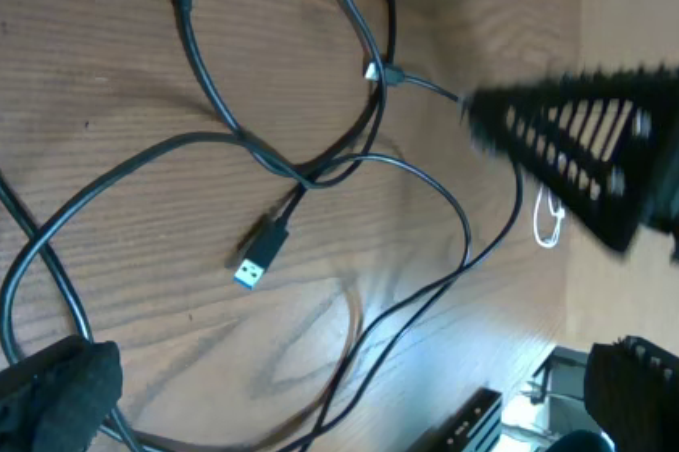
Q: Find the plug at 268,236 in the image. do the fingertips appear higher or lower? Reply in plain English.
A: The fingertips are lower in the image.
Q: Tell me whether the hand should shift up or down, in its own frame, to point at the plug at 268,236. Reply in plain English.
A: For pointing at the plug at 268,236, the required vertical shift in the gripper's frame is down.
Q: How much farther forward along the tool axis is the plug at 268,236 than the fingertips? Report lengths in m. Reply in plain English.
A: The along-axis distance from the fingertips to the plug at 268,236 works out to 0.178 meters.
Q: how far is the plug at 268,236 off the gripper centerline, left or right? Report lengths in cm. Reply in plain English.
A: Taken left-right from the claw, the plug at 268,236 is located 4.9 centimeters to the left.
